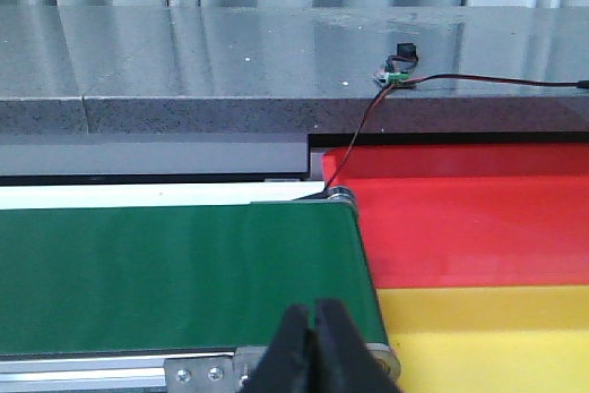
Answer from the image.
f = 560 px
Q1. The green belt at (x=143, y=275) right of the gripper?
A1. No

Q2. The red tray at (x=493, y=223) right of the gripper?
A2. Yes

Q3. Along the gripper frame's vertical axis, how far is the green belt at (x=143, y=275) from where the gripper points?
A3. Down by 88 mm

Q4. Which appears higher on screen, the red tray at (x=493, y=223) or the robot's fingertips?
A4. The red tray at (x=493, y=223)

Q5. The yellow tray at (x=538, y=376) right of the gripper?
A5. Yes

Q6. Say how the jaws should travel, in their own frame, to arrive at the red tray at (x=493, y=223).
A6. Right by 167 mm, down by 137 mm, forward by 382 mm

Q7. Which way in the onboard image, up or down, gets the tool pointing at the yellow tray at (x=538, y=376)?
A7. Down

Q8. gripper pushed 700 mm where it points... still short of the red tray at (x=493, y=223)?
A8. No

